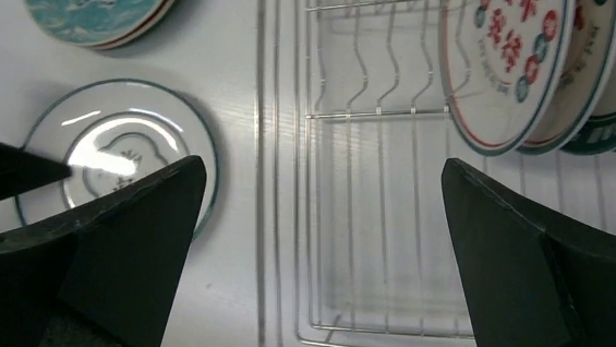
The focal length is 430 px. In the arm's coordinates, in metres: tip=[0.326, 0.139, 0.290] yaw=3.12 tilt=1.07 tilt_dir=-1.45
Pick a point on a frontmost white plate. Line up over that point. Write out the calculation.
Frontmost white plate: at (116, 131)
Where the gripper would land: (405, 182)
Gap right in the image: about -0.323 m
Gap up in the image: about 0.057 m
Image right, in the arm's axes = (cos(yaw), sin(yaw)) = (cos(3.12), sin(3.12)) = (-1.000, 0.022)
Image up, in the arm's axes = (-sin(yaw), cos(yaw)) = (-0.022, -1.000)
Move = gap right * image right + gap up * image up = -0.323 * (-1.000, 0.022) + 0.057 * (-0.022, -1.000) = (0.322, -0.064) m
New position = tip + move = (0.326, 0.139) + (0.322, -0.064) = (0.648, 0.075) m
Length of the move = sqrt(0.322^2 + (-0.064)^2) = 0.328 m
Lined up already (within 0.02 m)? 0.328 >= 0.02, so no
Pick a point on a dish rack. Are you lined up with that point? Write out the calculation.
Dish rack: at (361, 295)
Where the gripper would land: (405, 182)
Gap right in the image: about -0.045 m
Gap up in the image: about -0.105 m
Image right, in the arm's axes = (cos(yaw), sin(yaw)) = (cos(3.12), sin(3.12)) = (-1.000, 0.022)
Image up, in the arm's axes = (-sin(yaw), cos(yaw)) = (-0.022, -1.000)
Move = gap right * image right + gap up * image up = -0.045 * (-1.000, 0.022) + (-0.105) * (-0.022, -1.000) = (0.047, 0.104) m
New position = tip + move = (0.326, 0.139) + (0.047, 0.104) = (0.373, 0.243) m
Length of the move = sqrt(0.047^2 + 0.104^2) = 0.114 m
Lined up (within 0.02 m)? 0.114 >= 0.02, so no
